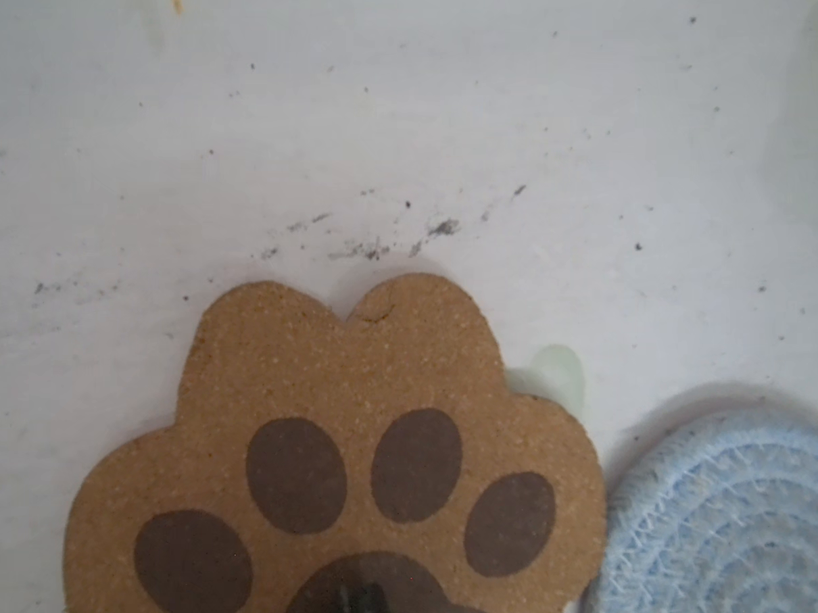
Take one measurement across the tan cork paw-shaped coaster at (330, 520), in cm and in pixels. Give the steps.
Real span ≈ 11.9 cm
Edges: (67, 525), (604, 525)
Span in pixels = 604 - 67 = 537 px
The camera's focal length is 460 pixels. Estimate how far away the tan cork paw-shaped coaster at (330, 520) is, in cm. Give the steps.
Distance = focal length · real span / span in pixels = 460 · 11.9 / 537 = 10.2 cm
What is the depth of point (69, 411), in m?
0.097
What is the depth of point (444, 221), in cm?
11.2
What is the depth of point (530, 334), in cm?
11.4
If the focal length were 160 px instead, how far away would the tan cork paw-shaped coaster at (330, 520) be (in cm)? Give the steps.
Distance = focal length · real span / span in pixels = 160 · 11.9 / 537 = 3.5 cm
